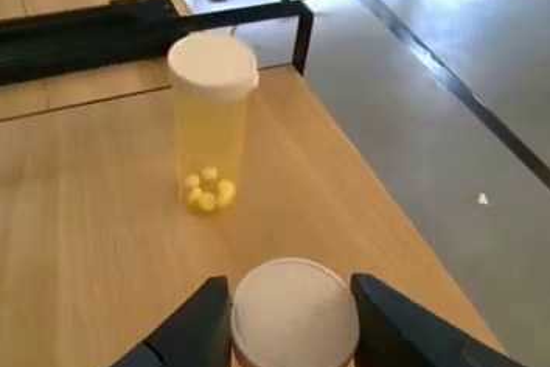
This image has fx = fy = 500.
In reality, the yellow bottle at (210, 123) is 2.3 cm wide.
Checking the orange-pink bottle at (289, 349) against the yellow bottle at (210, 123), the farther from the camera turns out to be the yellow bottle.
